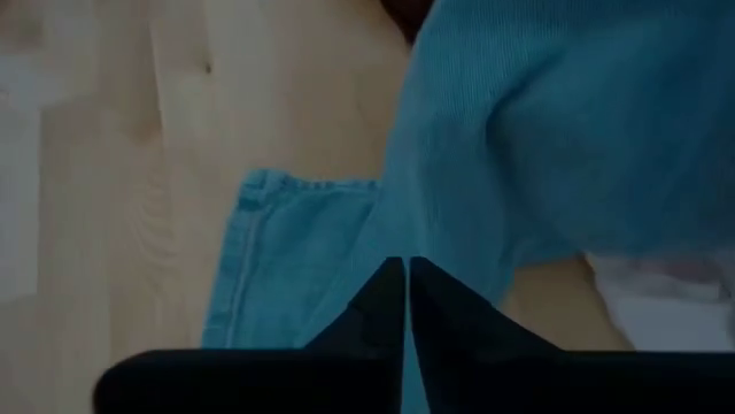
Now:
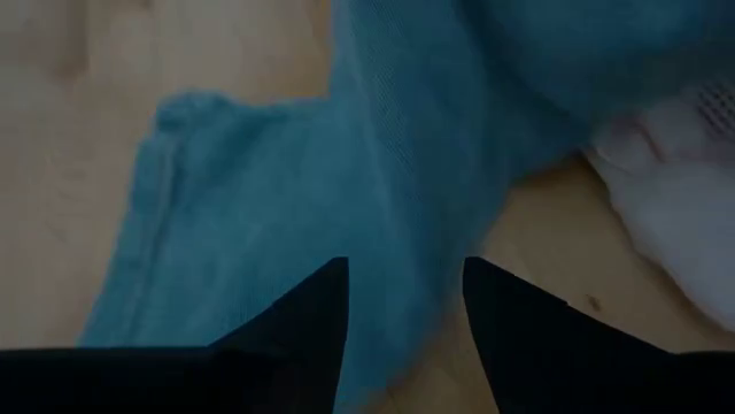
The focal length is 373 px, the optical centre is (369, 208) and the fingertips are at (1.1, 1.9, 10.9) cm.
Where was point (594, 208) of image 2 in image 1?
[582, 291]
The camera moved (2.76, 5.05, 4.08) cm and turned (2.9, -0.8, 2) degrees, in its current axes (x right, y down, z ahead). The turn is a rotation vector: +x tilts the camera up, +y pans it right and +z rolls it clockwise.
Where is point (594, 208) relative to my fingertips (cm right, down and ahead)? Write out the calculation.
Match in image 1: (582, 291)
Lens distortion: small
With the camera's turn undone = (582, 291) rotated by (-2.9, 0.8, -2) degrees = (595, 304)
Parallax in y = 304 - 208 = 96 px
Pixels from centre = 304 - 208 = 96 px
Depth = (focal length * move down - pixels from centre * move ahead) / parallax = (373 * 5.05 - 96 * 4.08) / 96 = (1883.65 - 391.68) / 96 = 1491.97 / 96 = 15.5 cm
Right of the camera = (x - centre x) * depth / focal length = (594 - 369) * 15.5 / 373 = 9.3 cm
Down from the camera = (y - centre y) * depth / focal length = (208 - 208) * 15.5 / 373 = 0.0 cm
From the fingertips = (right, down, depth) - fingertips = (9.3, 0.0, 15.5) - (1.1, 1.9, 10.9) = (8.2, -1.9, 4.6) cm
Between the fingers? no
